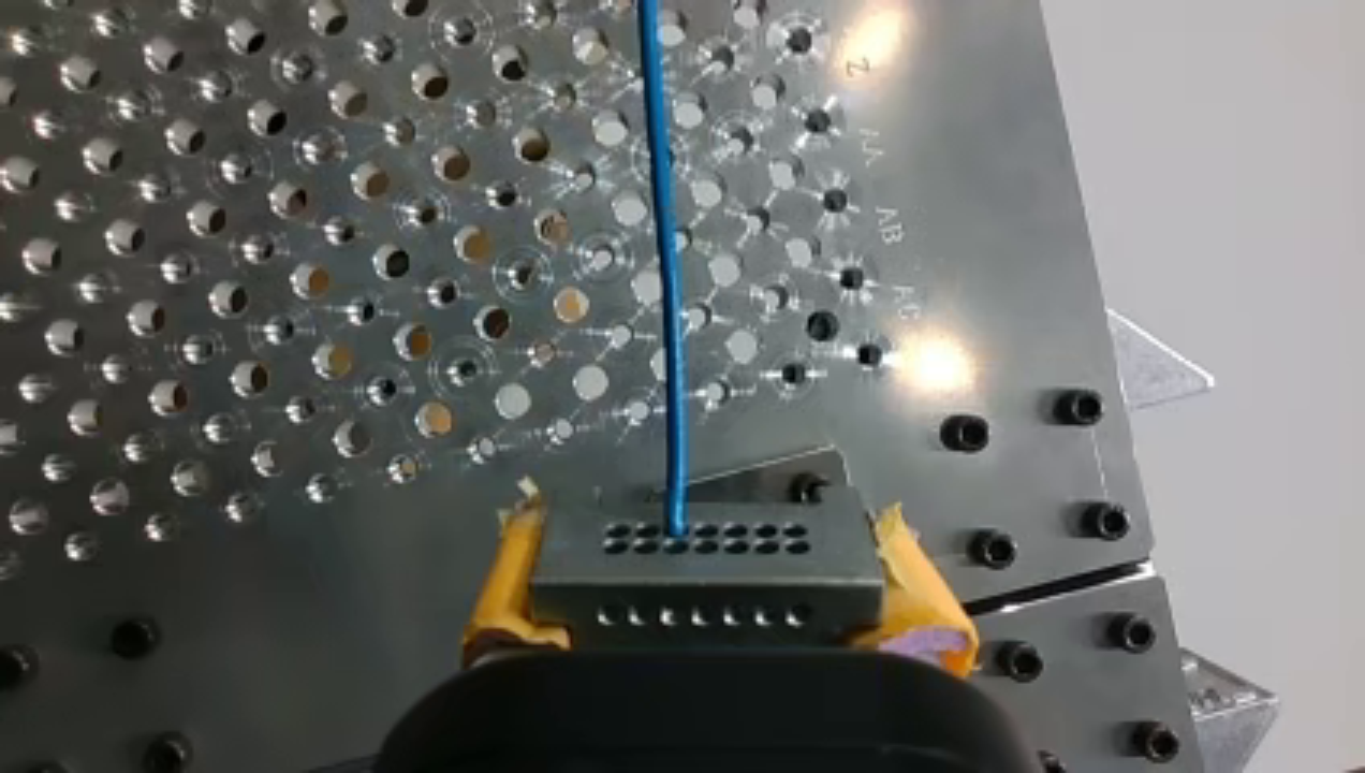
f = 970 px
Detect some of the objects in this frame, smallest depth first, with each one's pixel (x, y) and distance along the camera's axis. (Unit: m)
black bolt: [17, 665], 0.234 m
black bolt: [136, 639], 0.236 m
black bolt: [806, 491], 0.238 m
black bolt: [800, 40], 0.241 m
black bolt: [960, 433], 0.244 m
black bolt: [1102, 520], 0.247 m
black bolt: [1076, 407], 0.248 m
black bolt: [993, 545], 0.250 m
black bolt: [1018, 661], 0.251 m
black bolt: [822, 326], 0.251 m
black bolt: [1134, 632], 0.252 m

